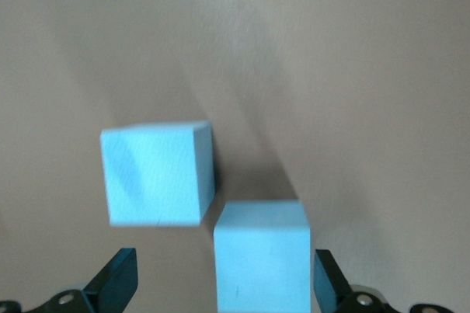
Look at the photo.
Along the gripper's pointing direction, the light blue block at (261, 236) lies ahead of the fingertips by 3 centimetres.
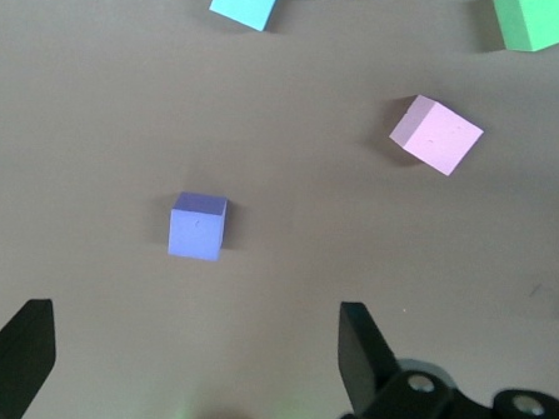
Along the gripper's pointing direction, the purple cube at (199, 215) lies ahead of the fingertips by 40 centimetres.
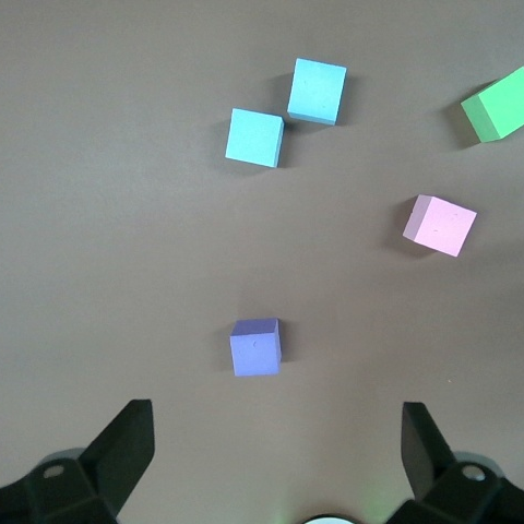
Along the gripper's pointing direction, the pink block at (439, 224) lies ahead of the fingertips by 37 centimetres.
